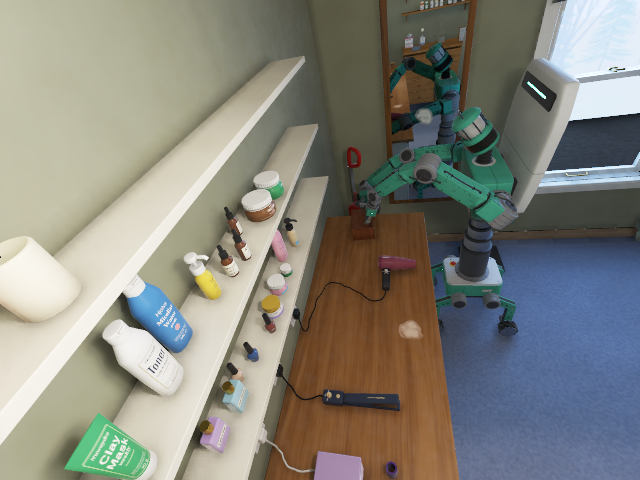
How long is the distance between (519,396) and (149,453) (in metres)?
1.965

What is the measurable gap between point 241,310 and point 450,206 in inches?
88.35

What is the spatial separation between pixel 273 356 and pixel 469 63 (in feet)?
6.309

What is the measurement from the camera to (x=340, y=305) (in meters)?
1.485

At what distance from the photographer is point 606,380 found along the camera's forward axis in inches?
66.61

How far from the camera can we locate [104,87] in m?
0.502

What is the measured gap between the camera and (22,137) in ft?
1.277

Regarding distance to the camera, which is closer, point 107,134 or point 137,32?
point 107,134

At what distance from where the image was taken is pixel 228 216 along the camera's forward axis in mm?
773

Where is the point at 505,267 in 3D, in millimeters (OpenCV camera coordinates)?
(1453, 215, 2380)

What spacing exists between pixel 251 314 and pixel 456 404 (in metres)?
1.468

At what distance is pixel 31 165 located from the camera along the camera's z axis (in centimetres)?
39.8

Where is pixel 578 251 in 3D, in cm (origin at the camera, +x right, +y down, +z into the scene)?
(200.8, 8.9, 236.0)

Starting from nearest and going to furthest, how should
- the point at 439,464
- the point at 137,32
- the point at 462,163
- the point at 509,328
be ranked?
the point at 137,32, the point at 439,464, the point at 462,163, the point at 509,328

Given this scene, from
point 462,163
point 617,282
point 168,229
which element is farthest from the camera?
point 617,282

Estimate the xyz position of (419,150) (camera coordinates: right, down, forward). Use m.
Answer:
(0.605, -0.544, 1.846)

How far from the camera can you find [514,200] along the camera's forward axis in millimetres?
1374

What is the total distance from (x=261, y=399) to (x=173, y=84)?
751mm

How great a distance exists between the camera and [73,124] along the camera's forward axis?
1.482 ft

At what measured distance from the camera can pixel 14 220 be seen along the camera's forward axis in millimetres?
379

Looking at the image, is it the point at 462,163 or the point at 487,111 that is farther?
the point at 487,111

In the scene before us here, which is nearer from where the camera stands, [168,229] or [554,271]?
[168,229]

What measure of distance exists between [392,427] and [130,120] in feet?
3.845
